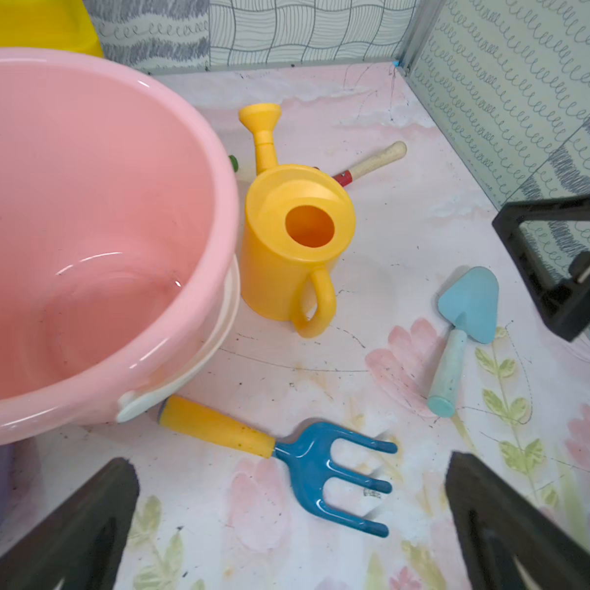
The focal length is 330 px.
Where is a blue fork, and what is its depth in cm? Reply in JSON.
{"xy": [191, 419], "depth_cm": 28.1}
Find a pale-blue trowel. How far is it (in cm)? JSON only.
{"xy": [470, 300], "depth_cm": 40.6}
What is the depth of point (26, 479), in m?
0.26
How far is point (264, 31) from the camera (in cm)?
53.5
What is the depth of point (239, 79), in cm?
52.3
